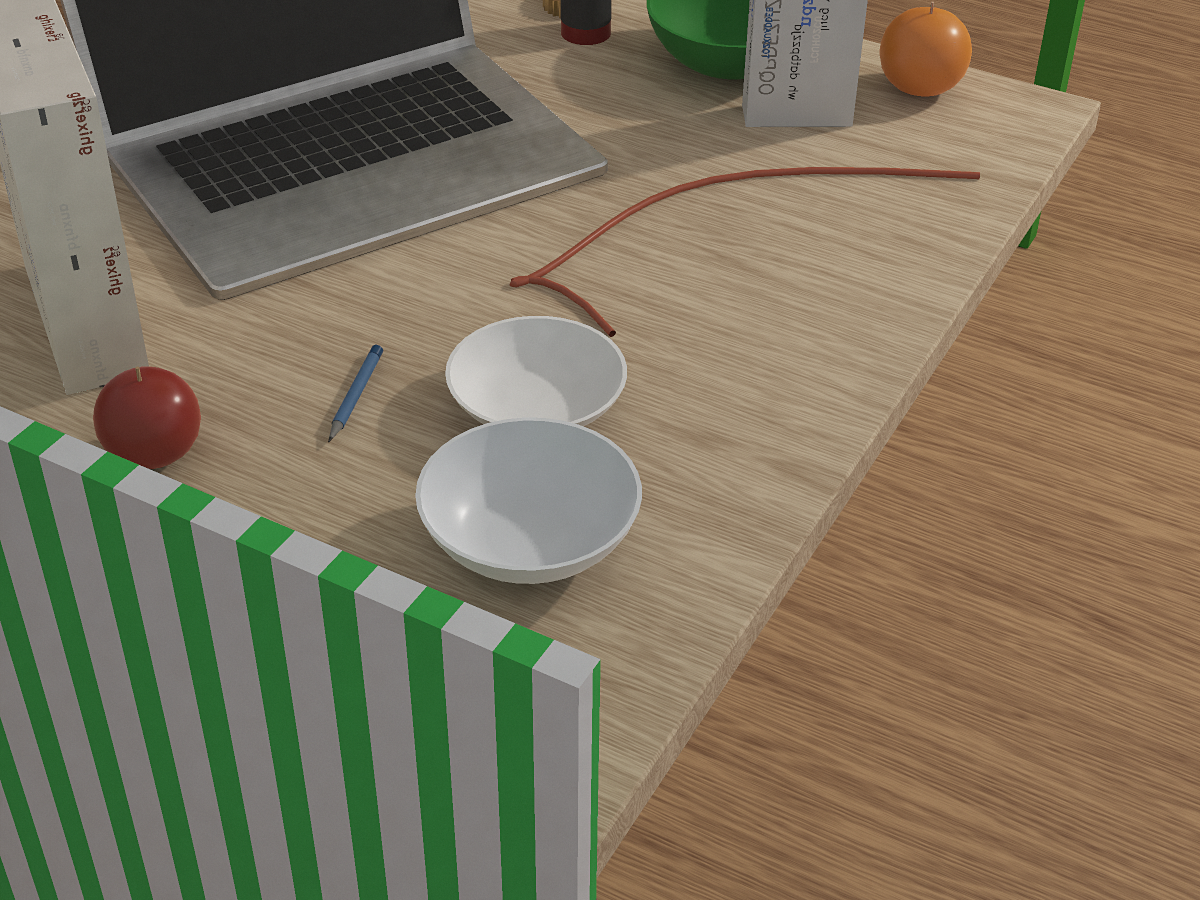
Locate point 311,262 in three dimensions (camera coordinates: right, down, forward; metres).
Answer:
(-0.211, -0.137, 1.313)

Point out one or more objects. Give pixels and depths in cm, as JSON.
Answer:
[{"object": "bowl", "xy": [528, 499], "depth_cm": 113.0}]

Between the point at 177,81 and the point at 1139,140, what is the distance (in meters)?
2.055

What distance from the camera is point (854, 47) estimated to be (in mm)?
1435

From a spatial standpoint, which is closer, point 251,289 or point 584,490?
point 584,490

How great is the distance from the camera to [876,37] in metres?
3.307

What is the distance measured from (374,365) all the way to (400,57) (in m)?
0.406

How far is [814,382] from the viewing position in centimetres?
122.9

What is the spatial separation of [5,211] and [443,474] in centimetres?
48.8

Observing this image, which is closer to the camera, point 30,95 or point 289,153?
point 30,95

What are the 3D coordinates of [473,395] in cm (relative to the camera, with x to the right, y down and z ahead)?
(-8.5, -3.6, 120.0)

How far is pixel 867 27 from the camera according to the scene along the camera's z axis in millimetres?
3336

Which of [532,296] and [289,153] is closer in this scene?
[532,296]

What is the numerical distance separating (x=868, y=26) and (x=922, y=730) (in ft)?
5.569

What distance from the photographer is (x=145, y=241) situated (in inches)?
53.02

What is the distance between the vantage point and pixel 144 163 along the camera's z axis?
1.406 m

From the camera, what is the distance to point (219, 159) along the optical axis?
1.410 meters

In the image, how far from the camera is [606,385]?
1204mm
